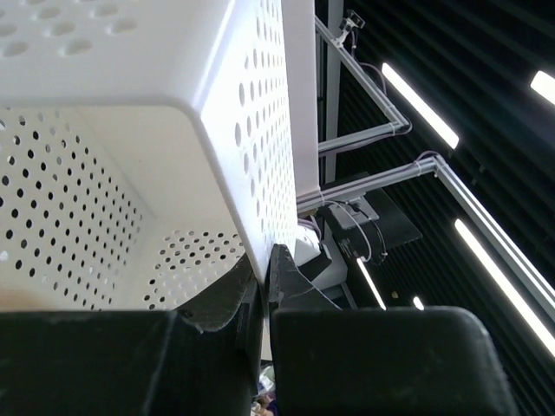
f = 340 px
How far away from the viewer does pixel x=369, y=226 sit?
98.6 centimeters
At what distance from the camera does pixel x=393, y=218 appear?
101.7 centimeters
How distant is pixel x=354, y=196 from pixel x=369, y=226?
9.9 centimeters
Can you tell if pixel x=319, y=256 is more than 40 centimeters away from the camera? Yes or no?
yes
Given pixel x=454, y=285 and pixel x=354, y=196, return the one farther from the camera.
pixel x=454, y=285
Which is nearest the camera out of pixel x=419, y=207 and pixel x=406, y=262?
pixel x=419, y=207
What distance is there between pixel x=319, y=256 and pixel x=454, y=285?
324.1 centimeters
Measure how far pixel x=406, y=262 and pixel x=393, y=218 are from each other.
334.4 centimeters
